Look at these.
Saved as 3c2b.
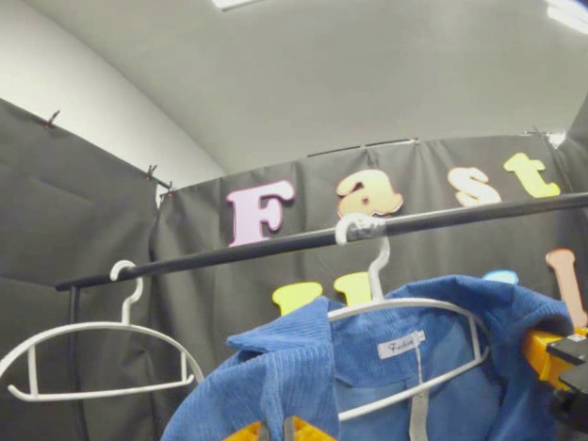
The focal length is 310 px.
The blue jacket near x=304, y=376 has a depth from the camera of 0.14 m.
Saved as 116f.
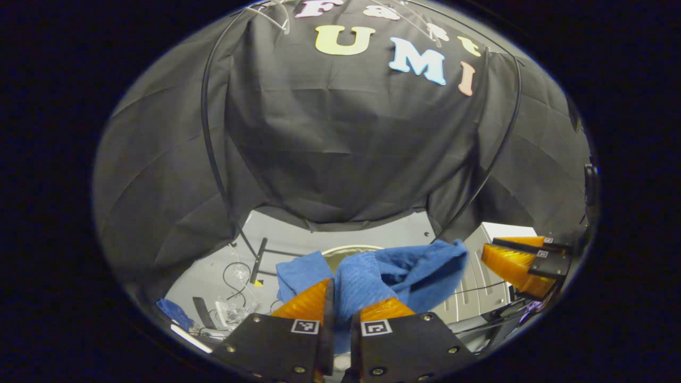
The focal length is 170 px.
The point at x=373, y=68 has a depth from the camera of 0.52 m.
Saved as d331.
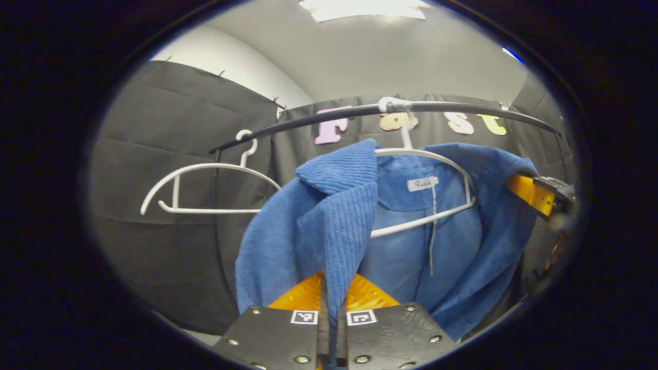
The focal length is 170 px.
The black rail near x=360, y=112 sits 0.22 m from the camera.
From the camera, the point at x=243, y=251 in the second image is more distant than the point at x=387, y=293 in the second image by 0.87 m.
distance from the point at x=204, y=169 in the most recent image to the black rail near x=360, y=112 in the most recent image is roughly 0.91 m
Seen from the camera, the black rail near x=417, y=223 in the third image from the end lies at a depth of 0.27 m.
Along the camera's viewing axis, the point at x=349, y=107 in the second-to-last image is 0.61 m out.
